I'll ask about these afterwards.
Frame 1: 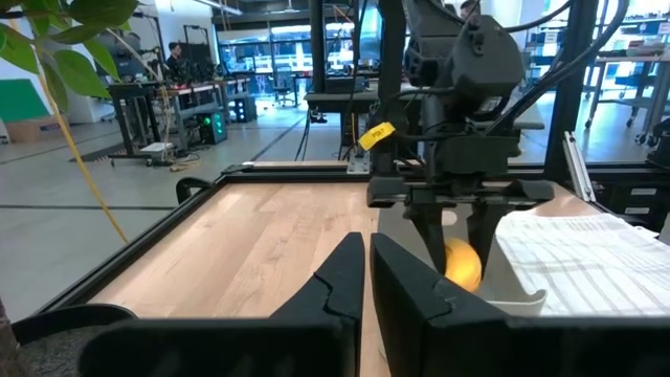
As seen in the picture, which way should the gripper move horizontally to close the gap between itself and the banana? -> Right
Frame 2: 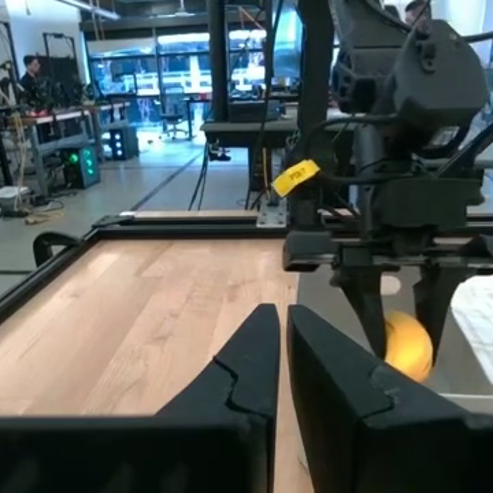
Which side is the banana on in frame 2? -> Right
